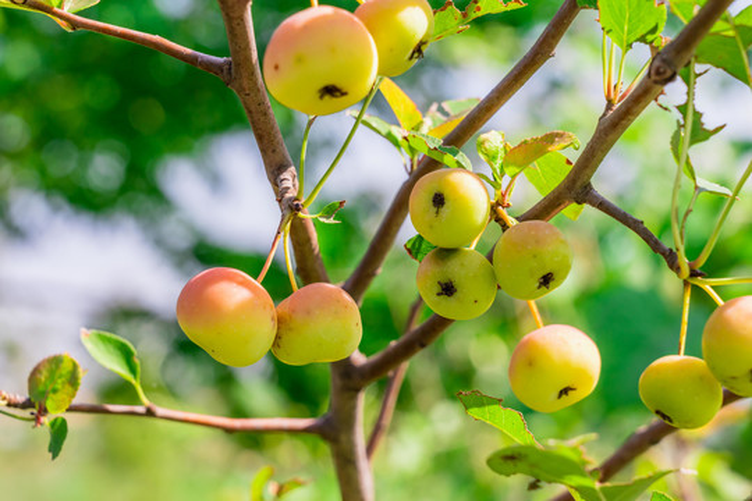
The true width of the green apple at [320, 60] is 3.7 centimetres.
The physical length of the cluster of apple at [515, 272] comes to roughly 9.8 centimetres.
The distance from the cluster of apple at [515, 272] to the apple stem at [684, 316] is 6.8 centimetres.
From one end to the other, the apple stem at [684, 316] is roughly 2.7 centimetres.
Measured along its longest side, the tree branch at [630, 224] is about 4.0 centimetres.
